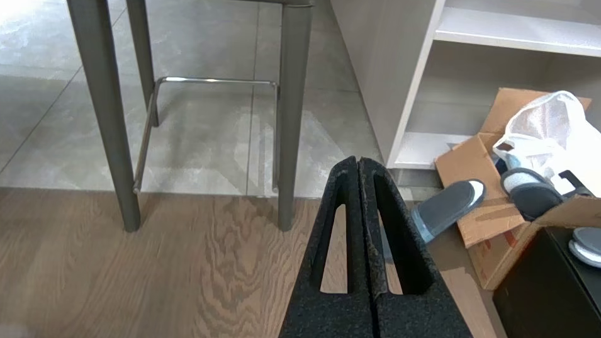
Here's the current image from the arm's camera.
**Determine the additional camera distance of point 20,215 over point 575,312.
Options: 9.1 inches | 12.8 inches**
12.8 inches

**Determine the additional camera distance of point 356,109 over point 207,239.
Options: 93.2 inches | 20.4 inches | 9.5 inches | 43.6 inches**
20.4 inches

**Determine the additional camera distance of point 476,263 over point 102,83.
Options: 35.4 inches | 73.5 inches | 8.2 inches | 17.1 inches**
8.2 inches

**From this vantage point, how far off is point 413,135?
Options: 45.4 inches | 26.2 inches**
45.4 inches

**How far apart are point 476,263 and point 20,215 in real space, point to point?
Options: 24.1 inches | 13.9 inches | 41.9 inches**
41.9 inches

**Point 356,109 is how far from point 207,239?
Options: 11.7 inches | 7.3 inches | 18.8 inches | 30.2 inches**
30.2 inches

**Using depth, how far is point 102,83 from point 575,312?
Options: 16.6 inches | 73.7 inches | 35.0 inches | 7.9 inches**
35.0 inches

